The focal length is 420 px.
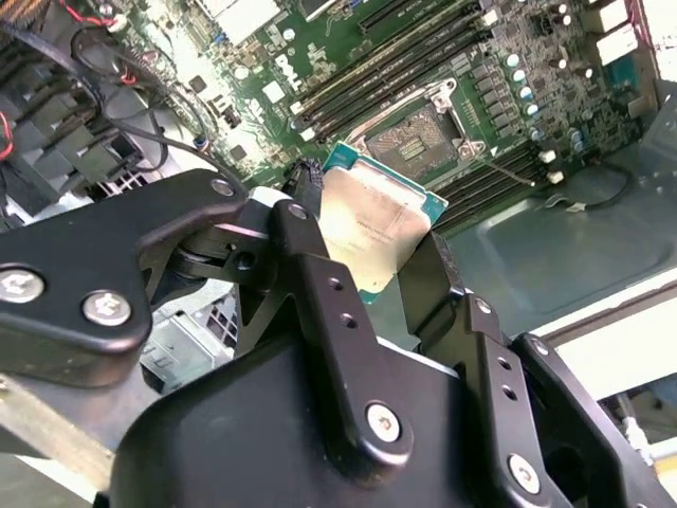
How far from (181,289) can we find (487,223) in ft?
1.044

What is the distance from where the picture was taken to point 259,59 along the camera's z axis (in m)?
0.308

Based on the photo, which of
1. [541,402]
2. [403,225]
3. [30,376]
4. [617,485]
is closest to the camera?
[30,376]

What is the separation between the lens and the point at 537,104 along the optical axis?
1.055 ft

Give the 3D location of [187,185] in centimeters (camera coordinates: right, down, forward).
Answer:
(-3.6, -1.6, 10.2)

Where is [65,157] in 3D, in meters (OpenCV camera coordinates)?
(-0.175, -0.060, 0.267)

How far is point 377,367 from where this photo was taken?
7.4 centimetres

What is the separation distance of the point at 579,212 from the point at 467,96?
123 millimetres

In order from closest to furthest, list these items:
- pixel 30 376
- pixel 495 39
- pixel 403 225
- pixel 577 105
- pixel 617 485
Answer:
pixel 30 376, pixel 617 485, pixel 403 225, pixel 495 39, pixel 577 105

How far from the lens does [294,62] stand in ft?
1.015

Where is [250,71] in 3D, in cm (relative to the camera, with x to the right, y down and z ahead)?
(-6.5, -13.4, 31.3)

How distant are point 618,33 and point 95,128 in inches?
13.61

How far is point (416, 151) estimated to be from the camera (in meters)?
0.341

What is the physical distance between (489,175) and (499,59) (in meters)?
0.089

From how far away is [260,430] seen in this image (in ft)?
0.203

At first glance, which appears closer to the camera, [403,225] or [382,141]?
[403,225]

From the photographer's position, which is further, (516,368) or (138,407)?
(516,368)

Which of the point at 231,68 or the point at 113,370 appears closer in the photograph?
the point at 113,370

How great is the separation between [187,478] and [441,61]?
0.318 metres

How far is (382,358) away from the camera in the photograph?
0.077 meters

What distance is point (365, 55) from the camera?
0.996 ft

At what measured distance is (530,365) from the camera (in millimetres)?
111

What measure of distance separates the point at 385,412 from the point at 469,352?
43mm
